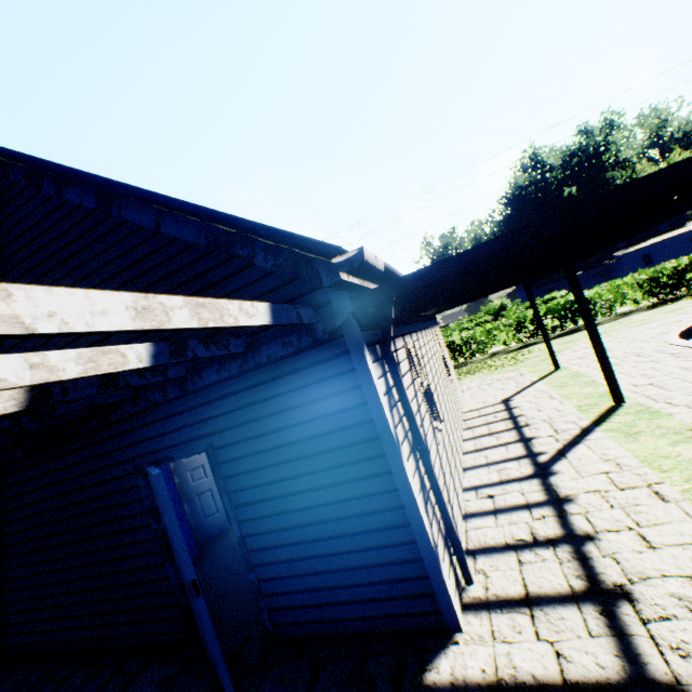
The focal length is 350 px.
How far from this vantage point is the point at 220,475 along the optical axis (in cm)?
379

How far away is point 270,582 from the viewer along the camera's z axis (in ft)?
12.2

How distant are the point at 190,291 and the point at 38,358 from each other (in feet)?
6.80

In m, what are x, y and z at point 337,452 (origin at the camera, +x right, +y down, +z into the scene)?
(-0.08, 1.03, 3.34)

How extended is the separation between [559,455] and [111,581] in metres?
6.73

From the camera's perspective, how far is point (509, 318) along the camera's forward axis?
771 inches

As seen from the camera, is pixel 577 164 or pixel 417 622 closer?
pixel 417 622

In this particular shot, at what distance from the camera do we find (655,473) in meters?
4.33

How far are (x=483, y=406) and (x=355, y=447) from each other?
25.9ft

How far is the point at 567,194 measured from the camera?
5500cm

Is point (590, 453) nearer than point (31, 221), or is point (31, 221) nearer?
point (31, 221)

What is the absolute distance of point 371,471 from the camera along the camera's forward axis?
3.24 meters

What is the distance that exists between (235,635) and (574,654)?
354 centimetres

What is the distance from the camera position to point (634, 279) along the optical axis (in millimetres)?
17656

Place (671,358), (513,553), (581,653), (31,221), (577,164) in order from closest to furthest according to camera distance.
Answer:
(581,653) < (513,553) < (31,221) < (671,358) < (577,164)

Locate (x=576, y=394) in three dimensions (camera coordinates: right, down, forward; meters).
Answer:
(5.53, 1.15, 8.28)

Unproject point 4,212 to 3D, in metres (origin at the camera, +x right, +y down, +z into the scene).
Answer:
(-4.54, -1.78, 4.61)

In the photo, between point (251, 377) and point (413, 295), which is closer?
point (251, 377)

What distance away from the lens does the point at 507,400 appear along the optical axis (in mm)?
9766

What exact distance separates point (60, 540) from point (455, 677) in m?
5.23

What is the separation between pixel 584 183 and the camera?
57219 mm

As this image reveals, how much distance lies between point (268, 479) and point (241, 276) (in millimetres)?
2122

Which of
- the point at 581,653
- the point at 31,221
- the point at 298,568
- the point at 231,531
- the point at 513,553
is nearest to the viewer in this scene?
the point at 581,653
